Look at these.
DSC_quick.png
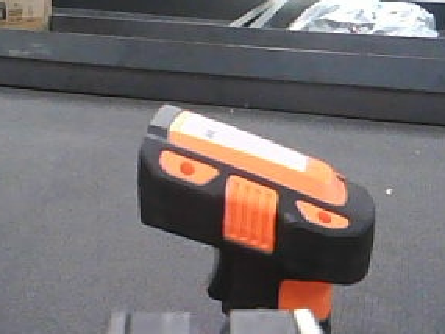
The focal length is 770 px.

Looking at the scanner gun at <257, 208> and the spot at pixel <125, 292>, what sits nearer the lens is the scanner gun at <257, 208>.
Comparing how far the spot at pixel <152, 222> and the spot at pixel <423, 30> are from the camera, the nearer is the spot at pixel <152, 222>.
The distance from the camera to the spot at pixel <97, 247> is 609 mm.
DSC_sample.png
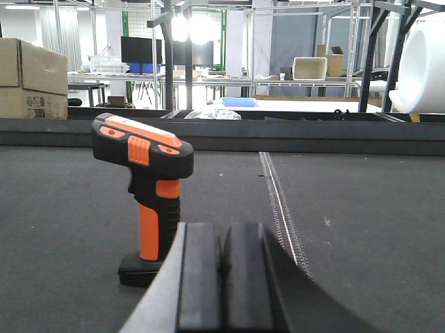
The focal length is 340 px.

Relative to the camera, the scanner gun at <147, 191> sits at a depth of 360 mm.
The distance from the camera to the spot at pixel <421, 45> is 1391 mm.
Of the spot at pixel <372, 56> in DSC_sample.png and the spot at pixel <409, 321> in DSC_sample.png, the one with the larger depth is the spot at pixel <372, 56> in DSC_sample.png.
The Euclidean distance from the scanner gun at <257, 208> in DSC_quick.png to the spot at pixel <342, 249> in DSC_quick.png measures 40 mm.
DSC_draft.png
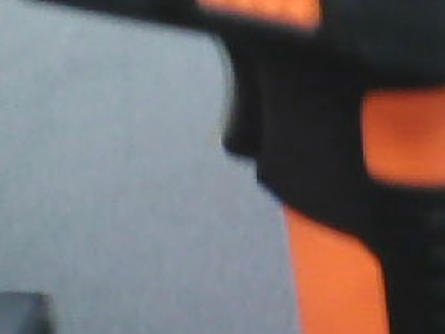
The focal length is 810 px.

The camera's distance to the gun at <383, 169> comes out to 154 mm.
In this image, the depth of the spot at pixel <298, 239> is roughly 175 mm.
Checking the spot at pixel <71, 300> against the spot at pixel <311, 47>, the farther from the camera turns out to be the spot at pixel <71, 300>.
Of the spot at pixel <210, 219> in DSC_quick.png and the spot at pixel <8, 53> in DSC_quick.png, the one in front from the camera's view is the spot at pixel <210, 219> in DSC_quick.png.
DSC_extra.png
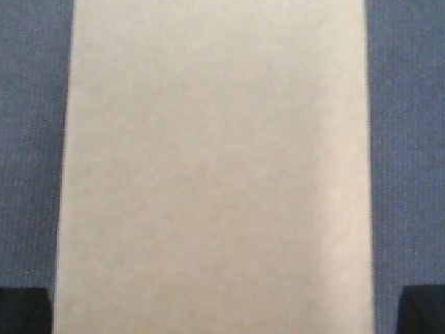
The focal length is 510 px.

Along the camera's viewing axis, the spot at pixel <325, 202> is 89 mm out.
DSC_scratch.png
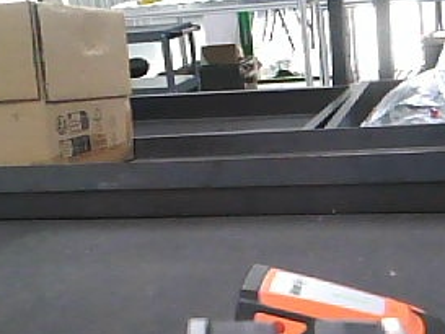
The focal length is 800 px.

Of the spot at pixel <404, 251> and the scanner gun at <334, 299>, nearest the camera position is the scanner gun at <334, 299>.
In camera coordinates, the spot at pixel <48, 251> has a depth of 1013 mm.
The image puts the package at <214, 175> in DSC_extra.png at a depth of 92 mm.
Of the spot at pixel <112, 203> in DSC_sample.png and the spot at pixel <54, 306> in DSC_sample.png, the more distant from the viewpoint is the spot at pixel <112, 203> in DSC_sample.png.
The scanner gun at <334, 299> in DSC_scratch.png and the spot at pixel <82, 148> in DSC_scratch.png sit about 871 mm from each other.
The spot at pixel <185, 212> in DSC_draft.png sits 347 mm from the camera.
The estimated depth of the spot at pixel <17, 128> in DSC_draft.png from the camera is 450 mm.
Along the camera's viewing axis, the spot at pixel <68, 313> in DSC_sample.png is 337 mm out.
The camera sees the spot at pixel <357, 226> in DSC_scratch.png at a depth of 949 mm.
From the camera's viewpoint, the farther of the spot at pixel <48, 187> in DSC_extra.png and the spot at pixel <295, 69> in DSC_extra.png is the spot at pixel <48, 187> in DSC_extra.png.
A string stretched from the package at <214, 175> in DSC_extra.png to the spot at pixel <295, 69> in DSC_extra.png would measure 24 mm.
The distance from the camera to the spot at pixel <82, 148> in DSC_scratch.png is 1214 mm.
